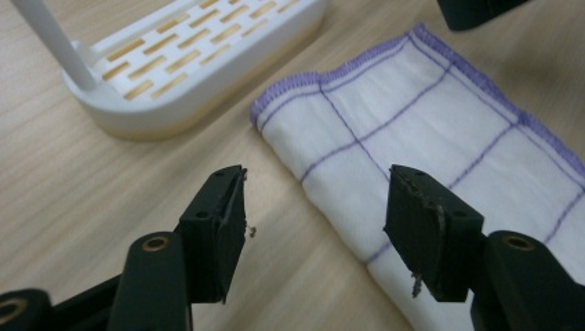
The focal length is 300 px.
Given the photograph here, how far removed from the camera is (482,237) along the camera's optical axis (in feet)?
0.22

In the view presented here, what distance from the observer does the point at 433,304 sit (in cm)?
11.2

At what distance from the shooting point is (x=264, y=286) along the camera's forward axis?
4.87 inches

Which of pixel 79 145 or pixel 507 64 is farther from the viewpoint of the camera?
pixel 507 64

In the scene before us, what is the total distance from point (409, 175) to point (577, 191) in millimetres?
136

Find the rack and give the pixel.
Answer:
(200, 62)

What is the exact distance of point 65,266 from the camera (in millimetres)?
120

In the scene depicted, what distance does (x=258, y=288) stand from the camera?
12.3cm

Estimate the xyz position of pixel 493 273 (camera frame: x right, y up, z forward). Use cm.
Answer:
(4.1, -2.2, 6.1)

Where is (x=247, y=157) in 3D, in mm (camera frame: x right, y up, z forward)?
(-22, 4, 150)

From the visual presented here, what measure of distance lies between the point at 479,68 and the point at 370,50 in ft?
0.24

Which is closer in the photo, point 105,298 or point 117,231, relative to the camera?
point 105,298

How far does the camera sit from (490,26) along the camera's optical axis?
21.6cm

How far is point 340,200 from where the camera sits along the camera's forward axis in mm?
142

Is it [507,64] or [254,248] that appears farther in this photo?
[507,64]

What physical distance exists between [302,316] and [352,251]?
0.113 feet

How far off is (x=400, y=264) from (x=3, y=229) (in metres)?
0.17

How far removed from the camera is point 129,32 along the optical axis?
16.2 cm
